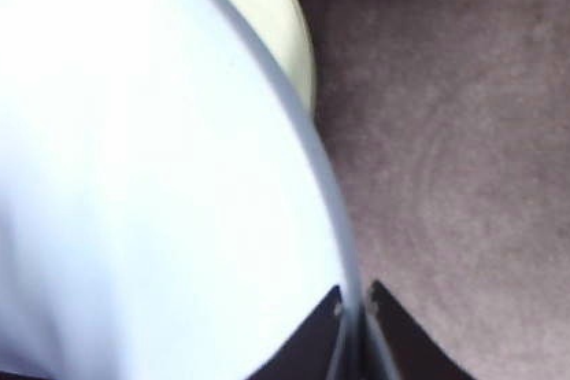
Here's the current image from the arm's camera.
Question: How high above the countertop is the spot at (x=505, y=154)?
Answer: 0.0cm.

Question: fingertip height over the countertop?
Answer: 14.1cm.

